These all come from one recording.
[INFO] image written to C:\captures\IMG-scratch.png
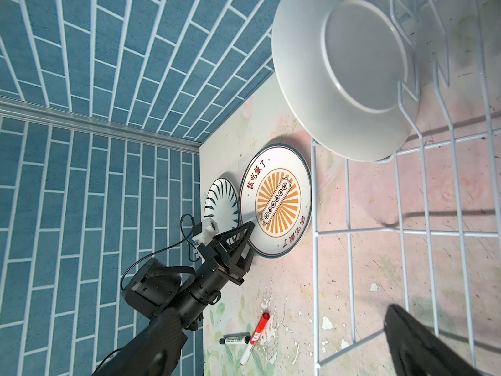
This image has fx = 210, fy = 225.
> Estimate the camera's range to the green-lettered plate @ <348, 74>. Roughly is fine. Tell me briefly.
0.19 m or so.
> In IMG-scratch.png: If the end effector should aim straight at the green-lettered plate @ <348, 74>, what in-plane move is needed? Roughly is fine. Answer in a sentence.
Move the gripper 0.06 m to the right and 0.09 m up.
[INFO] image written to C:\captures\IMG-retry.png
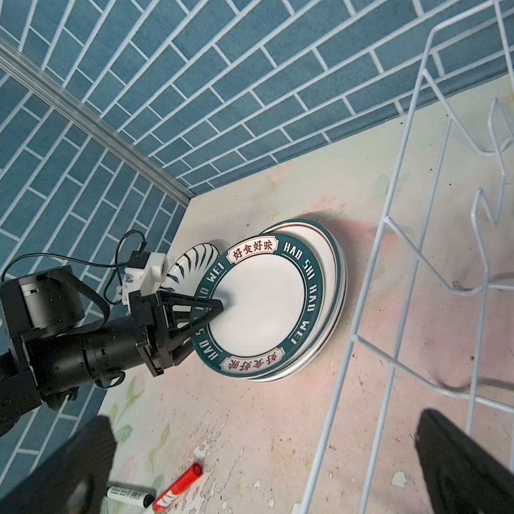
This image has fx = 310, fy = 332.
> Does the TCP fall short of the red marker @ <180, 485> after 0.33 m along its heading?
no
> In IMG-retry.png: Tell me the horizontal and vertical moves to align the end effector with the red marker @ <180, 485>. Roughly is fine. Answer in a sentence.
The move is 0.09 m to the left and 0.31 m down.
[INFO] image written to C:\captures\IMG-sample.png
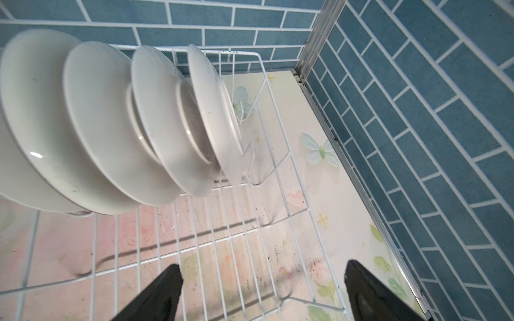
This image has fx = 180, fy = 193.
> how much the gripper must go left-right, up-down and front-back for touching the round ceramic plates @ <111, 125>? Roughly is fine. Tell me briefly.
0.15 m to the left, 0.04 m up and 0.12 m forward.
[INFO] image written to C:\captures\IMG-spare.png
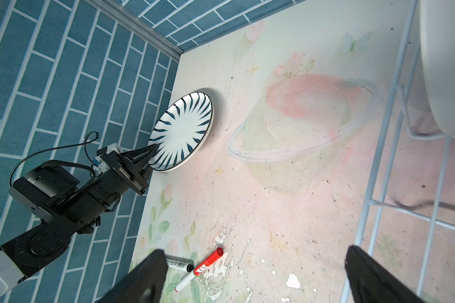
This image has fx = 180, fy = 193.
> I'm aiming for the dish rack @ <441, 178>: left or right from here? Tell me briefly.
Right, no doubt.
